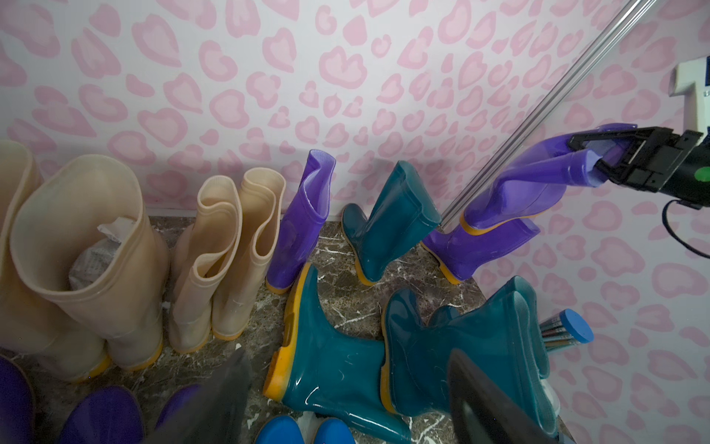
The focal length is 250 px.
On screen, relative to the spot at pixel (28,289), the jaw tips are lower.
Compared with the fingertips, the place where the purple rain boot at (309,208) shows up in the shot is higher.
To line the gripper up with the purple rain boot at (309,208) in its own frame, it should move 52 millimetres to the left and 52 millimetres down.
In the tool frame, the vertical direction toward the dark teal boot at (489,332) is down.
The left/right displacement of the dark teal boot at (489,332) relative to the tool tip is 213 millimetres to the right.
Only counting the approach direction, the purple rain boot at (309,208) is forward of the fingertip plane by 250 millimetres.
